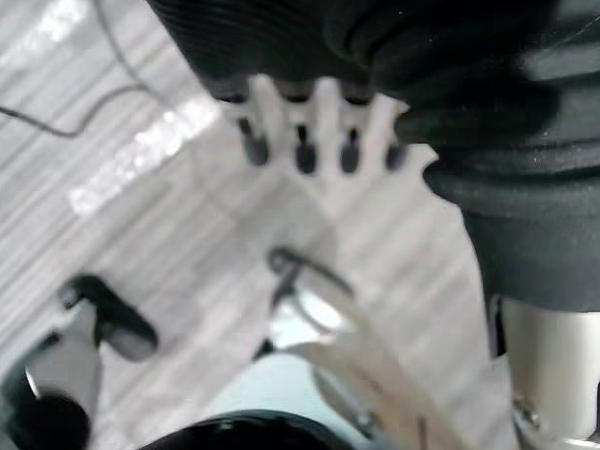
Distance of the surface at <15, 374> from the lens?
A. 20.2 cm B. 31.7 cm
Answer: B.
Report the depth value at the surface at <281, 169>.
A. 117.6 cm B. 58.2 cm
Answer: B.
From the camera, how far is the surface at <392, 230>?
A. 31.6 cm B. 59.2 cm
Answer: B.
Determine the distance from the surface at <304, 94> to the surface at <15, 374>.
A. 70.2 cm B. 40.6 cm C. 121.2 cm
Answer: B.
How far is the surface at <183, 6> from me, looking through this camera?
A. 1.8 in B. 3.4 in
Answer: B.
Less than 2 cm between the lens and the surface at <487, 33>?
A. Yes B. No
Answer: B.
